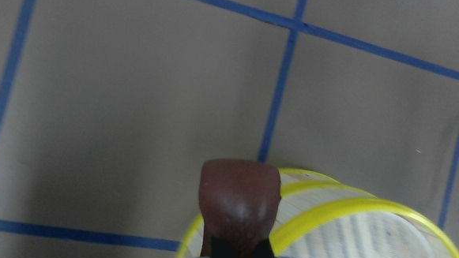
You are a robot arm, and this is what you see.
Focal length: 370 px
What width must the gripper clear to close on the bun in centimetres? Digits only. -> 3.3
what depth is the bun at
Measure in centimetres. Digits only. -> 14.7
